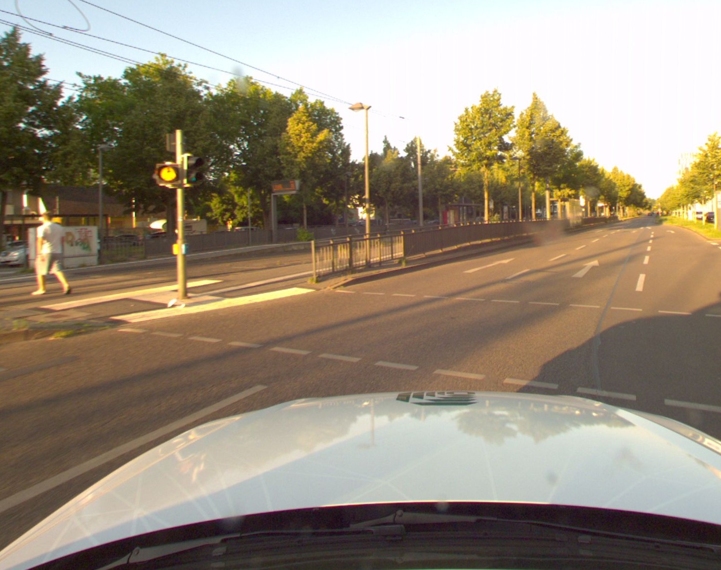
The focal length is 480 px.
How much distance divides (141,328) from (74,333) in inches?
31.4

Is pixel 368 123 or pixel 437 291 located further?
pixel 368 123

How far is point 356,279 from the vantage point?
1163 centimetres

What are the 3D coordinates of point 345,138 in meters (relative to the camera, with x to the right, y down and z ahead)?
(-1.53, -15.57, 51.11)

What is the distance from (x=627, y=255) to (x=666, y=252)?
7.24 ft

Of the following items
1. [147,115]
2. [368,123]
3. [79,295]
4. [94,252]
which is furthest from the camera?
[147,115]

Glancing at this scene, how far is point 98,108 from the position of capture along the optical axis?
42307 mm

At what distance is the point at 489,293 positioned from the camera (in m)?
9.57

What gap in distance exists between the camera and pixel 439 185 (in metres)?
45.1

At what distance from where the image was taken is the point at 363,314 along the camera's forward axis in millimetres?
7924

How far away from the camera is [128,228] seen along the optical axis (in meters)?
59.2

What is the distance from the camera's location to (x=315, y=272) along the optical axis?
13339 mm

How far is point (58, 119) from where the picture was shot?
90.1ft

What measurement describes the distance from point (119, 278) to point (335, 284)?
6941mm

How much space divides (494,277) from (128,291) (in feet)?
27.3

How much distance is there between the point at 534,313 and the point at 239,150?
4523 cm

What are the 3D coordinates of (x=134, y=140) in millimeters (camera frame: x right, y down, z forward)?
(-15688, -10182, 35486)

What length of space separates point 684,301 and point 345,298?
245 inches

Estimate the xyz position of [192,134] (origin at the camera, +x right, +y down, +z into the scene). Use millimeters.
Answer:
(-11384, -10280, 34037)

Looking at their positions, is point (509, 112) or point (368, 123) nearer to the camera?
point (368, 123)

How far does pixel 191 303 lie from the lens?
980cm

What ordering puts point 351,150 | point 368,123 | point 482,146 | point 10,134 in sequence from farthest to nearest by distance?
point 351,150, point 10,134, point 482,146, point 368,123

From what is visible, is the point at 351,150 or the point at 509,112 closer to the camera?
the point at 509,112
